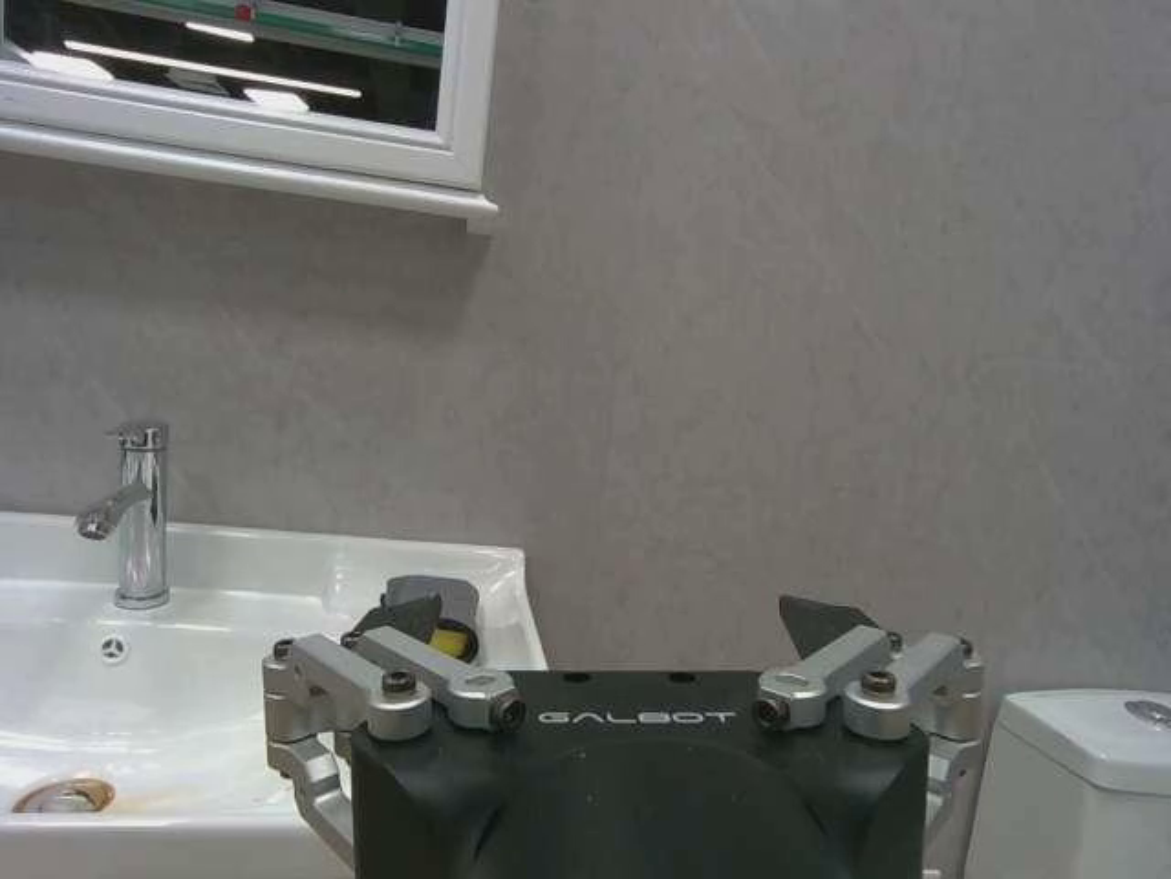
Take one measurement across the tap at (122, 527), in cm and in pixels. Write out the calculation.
True size ≈ 19.5 cm
Edge pixels: (121, 425), (123, 607)
Size in pixels = sqrt((123 - 121)^2 + (607 - 425)^2) = 182 px
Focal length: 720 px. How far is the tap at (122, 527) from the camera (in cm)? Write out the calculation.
Distance = focal length * true size / size in pixels = 720 * 19.5 / 182 = 77.1 cm
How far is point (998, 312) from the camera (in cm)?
93.9
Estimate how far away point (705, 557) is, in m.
0.924
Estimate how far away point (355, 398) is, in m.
0.831
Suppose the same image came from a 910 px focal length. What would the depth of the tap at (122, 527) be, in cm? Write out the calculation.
Distance = focal length * true size / size in pixels = 910 * 19.5 / 182 = 97.5 cm
